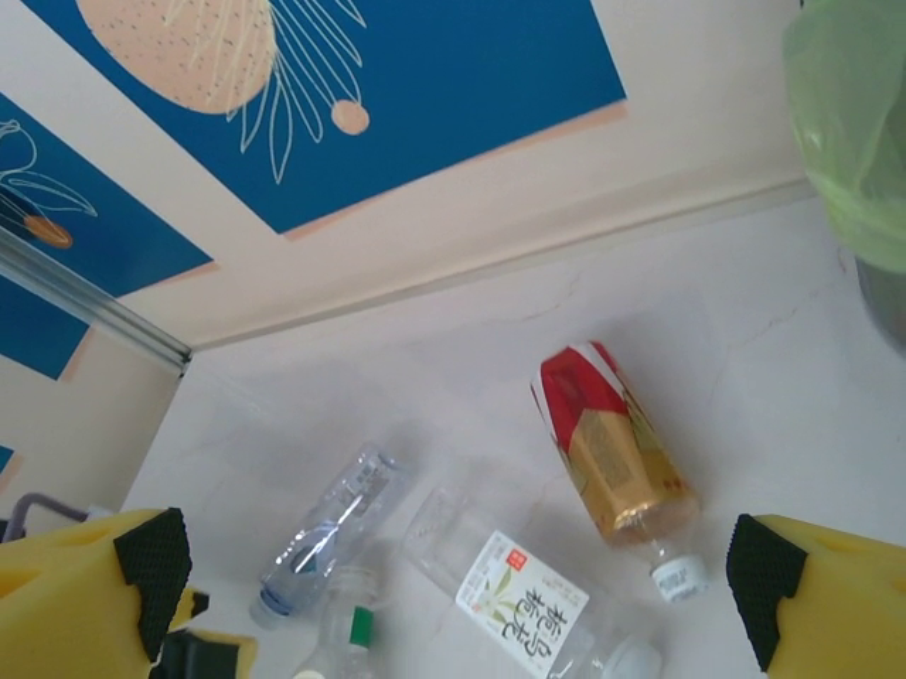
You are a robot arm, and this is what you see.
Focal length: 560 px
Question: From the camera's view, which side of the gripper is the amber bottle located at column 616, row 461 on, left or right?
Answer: right

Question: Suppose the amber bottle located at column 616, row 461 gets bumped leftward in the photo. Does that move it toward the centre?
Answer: yes

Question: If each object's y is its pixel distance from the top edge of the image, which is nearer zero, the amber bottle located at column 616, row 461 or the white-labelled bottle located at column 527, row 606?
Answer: the amber bottle

